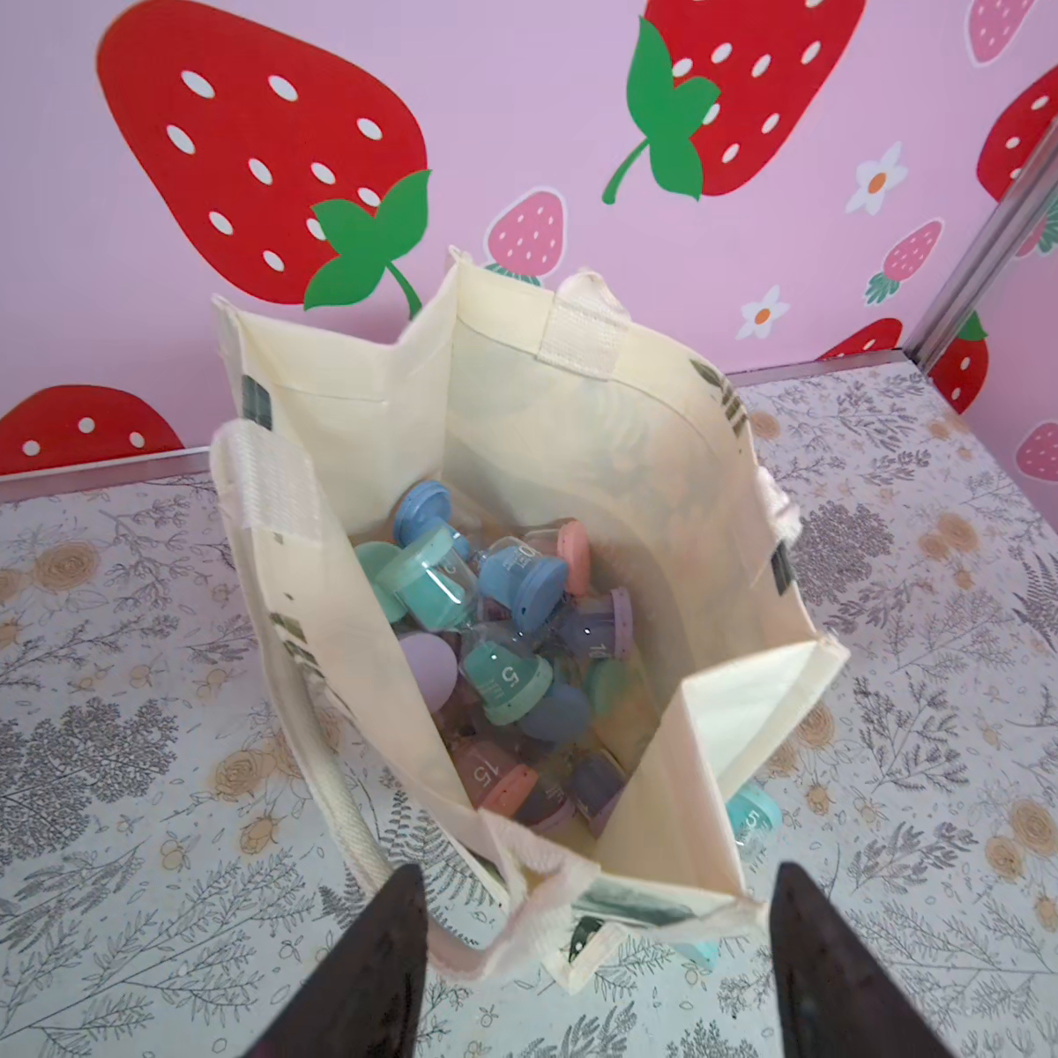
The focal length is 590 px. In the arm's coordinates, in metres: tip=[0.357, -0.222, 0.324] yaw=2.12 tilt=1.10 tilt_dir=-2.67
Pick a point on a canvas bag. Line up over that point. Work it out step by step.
Canvas bag: pixel (524, 398)
Where the gripper would land: (521, 968)
Offset right in the image ≈ -0.026 m
Offset up in the image ≈ 0.231 m
Image right, in the arm's axes = (cos(yaw), sin(yaw)) = (cos(2.12), sin(2.12)) = (-0.522, 0.853)
Image up, in the arm's axes = (-sin(yaw), cos(yaw)) = (-0.853, -0.522)
Move = offset right × image right + offset up × image up = -0.026 × (-0.522, 0.853) + 0.231 × (-0.853, -0.522) = (-0.183, -0.143) m
Goal = tip + move = (0.357, -0.222) + (-0.183, -0.143) = (0.174, -0.365) m
Length of the move = √((-0.183)² + (-0.143)²) = 0.232 m
Lined up to begin with (within 0.02 m)? 0.232 ≥ 0.02, so no
